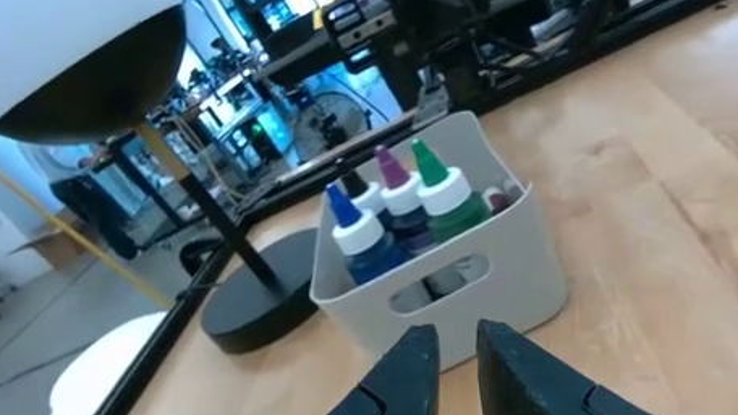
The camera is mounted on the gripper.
The distance between the lens and point 115,203 is 14 ft.
From where the picture was taken, point 222,153 is about 14 ft away.
Between point 128,224 and point 431,269, the nearer to the camera turns out to be point 431,269.
The distance from the camera to point 195,290 is 2 ft.
In camera coordinates, point 94,284 has a depth of 14 ft.
The distance between the lens and point 4,96 is 1 ft.
Measured in 3D, the distance from point 222,153 to point 128,224 is 3 ft.
